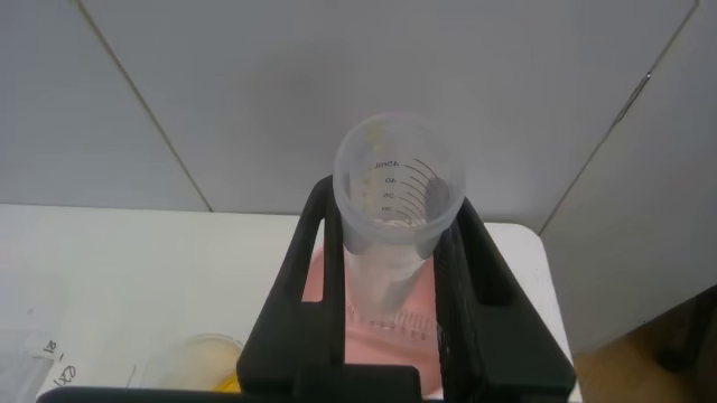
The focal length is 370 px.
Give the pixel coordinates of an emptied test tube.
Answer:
(390, 224)

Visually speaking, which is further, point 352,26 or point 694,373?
point 694,373

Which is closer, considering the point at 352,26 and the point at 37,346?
the point at 352,26

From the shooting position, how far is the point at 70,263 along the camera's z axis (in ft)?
1.349

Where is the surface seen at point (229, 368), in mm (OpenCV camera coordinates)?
(-117, 151, 335)

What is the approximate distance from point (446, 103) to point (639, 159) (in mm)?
204

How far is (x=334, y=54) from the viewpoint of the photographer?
0.871 ft

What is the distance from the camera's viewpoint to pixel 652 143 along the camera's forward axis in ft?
1.064

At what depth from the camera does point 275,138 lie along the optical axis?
13.33 inches

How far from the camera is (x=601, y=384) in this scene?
3.182ft

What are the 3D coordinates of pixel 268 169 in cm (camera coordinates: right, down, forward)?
(-9.0, -3.7, 37.6)

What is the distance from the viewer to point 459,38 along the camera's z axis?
0.821 ft

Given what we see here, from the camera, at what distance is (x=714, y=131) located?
310mm

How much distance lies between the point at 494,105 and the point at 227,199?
0.301 meters

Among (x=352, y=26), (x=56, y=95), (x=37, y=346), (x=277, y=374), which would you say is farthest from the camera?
(x=37, y=346)

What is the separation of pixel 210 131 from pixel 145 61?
0.077 metres

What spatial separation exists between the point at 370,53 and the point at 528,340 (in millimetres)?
238

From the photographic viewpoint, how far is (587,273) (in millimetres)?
539
